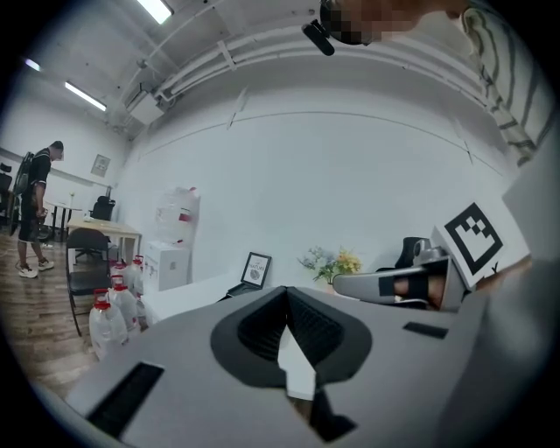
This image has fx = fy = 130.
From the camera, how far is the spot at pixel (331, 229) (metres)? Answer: I'd estimate 0.755 m.
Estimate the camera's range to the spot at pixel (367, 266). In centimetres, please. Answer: The spot at pixel (367, 266) sits about 66.8 cm away.
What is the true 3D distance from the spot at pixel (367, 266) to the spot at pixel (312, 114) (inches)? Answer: roughly 47.4 in
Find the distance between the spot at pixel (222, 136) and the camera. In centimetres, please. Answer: Its depth is about 111.0 cm.
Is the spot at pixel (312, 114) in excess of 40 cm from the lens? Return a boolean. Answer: true
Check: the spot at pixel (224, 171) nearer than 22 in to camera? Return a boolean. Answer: false
